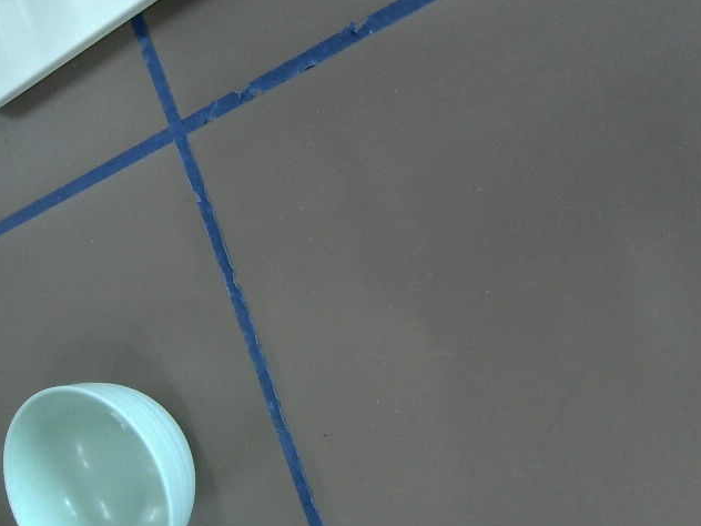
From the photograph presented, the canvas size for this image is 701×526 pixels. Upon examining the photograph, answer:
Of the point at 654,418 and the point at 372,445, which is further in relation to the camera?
the point at 372,445

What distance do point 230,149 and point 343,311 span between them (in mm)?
123

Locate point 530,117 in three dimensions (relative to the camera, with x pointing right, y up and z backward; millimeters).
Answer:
(92, 74, -260)

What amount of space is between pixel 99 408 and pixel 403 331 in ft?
0.72

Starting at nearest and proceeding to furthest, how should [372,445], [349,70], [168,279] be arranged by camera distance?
[349,70]
[372,445]
[168,279]

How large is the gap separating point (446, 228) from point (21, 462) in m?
0.32

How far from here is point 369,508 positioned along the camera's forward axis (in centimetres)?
31.4

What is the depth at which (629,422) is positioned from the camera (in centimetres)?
26.0

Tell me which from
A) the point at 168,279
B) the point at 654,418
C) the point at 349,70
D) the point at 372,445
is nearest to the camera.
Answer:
the point at 654,418

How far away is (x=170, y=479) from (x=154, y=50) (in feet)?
0.88

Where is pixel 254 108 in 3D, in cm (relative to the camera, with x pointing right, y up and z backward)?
(-5.8, 9.4, -31.2)

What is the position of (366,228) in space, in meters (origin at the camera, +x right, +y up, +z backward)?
(0.009, 0.020, -0.296)

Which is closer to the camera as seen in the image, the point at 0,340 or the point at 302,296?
the point at 302,296

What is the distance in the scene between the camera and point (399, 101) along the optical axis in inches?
11.10

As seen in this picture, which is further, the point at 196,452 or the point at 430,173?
the point at 196,452

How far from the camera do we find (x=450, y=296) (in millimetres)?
284

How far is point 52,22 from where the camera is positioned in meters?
0.35

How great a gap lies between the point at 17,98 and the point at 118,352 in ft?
0.66

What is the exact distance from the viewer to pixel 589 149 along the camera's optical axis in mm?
253

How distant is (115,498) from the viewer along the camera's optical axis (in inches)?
14.39

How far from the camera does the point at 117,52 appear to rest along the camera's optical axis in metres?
0.34

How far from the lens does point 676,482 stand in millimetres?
255

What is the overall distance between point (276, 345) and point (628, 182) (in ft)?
0.71
